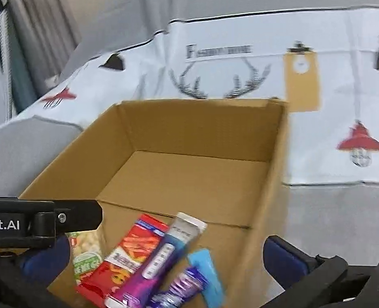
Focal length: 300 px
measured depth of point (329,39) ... 18 inches
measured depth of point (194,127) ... 18 inches
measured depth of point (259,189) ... 16 inches
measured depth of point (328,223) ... 14 inches
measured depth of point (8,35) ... 27 inches
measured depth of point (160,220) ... 16 inches
